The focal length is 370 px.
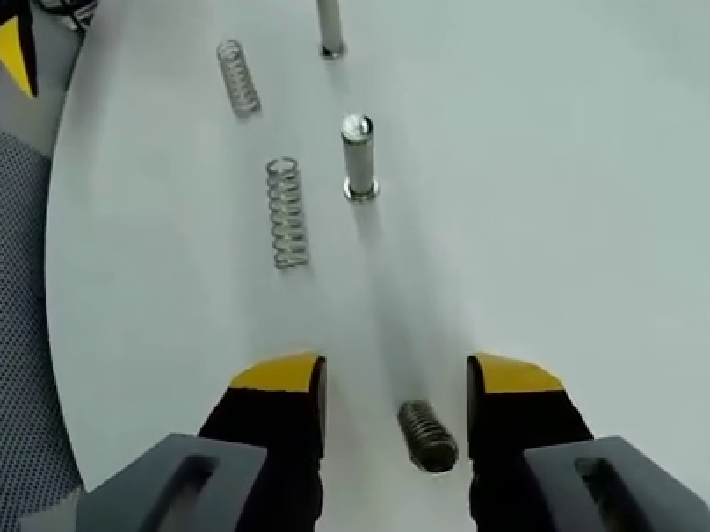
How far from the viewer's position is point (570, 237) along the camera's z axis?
0.551 feet

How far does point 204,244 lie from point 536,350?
6.61 inches

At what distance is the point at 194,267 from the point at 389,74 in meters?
0.149

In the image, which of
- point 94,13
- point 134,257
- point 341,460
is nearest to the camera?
point 341,460

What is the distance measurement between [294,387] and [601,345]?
152mm

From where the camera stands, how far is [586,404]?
152 millimetres

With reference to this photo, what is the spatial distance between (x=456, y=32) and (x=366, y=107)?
85 mm

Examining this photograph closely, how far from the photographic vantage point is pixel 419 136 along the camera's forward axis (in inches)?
7.14

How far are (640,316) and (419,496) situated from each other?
0.146 m

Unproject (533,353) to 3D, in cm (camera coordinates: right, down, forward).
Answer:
(8.2, 4.5, 15.9)

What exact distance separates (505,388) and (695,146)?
0.249 m

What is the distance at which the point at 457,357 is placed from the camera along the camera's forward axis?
0.528 feet

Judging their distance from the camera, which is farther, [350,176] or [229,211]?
[229,211]

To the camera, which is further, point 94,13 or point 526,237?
point 94,13

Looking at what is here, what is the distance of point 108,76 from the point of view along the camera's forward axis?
0.203 metres

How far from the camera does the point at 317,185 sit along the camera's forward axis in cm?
17.9

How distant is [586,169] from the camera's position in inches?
6.87

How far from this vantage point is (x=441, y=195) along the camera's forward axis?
175 mm

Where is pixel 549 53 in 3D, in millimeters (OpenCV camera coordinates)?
(128, -135, 190)

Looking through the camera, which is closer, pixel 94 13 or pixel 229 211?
pixel 229 211

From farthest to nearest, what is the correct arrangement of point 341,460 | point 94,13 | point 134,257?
1. point 94,13
2. point 134,257
3. point 341,460

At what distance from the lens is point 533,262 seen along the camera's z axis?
16.7cm

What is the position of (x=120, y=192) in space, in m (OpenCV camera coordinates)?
(-0.138, -0.036, 0.183)
